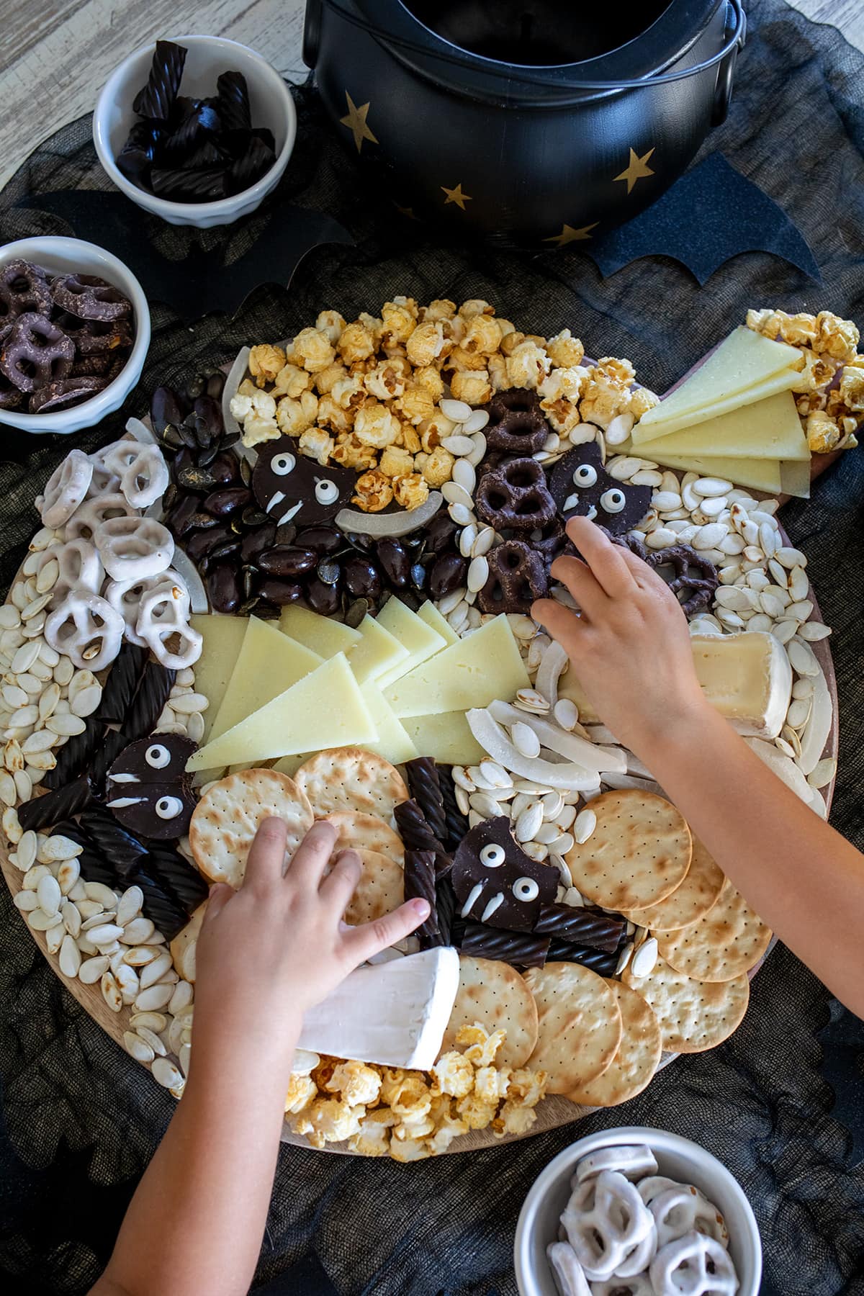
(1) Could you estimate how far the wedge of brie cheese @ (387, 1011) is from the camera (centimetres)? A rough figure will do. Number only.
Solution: 75
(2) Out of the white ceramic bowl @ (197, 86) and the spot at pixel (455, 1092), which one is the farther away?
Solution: white ceramic bowl @ (197, 86)
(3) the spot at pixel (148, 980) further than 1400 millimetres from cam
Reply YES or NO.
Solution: NO.
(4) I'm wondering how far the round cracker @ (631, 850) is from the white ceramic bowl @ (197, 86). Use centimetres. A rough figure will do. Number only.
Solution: 51
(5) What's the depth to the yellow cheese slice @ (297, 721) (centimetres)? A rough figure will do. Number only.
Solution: 80
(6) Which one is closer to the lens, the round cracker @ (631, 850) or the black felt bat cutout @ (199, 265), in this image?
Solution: round cracker
